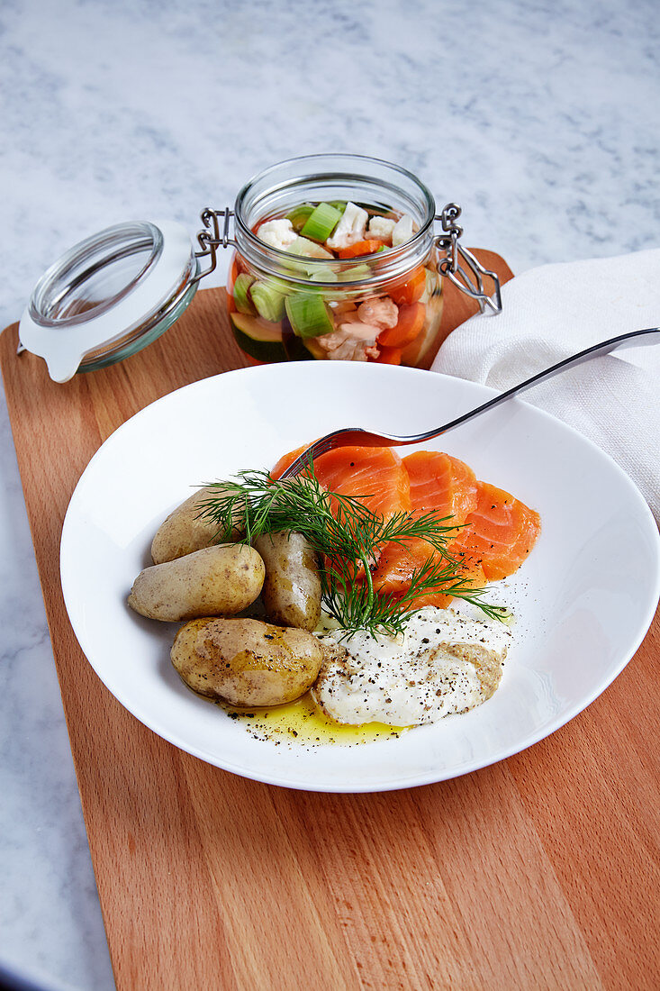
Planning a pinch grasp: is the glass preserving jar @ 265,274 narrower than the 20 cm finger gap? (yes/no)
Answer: yes
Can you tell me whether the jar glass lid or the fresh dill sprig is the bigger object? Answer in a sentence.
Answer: I'd go with the fresh dill sprig.
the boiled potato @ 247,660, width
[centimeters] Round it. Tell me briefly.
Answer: The boiled potato @ 247,660: about 3 cm.
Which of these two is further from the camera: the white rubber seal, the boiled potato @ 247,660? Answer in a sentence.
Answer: It's the white rubber seal.
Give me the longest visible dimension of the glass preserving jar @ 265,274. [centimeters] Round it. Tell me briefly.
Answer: 21 cm, roughly.
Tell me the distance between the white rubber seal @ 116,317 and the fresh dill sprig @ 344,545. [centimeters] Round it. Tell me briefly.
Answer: Around 17 cm.
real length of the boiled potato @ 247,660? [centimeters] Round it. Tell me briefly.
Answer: 6 cm end to end.
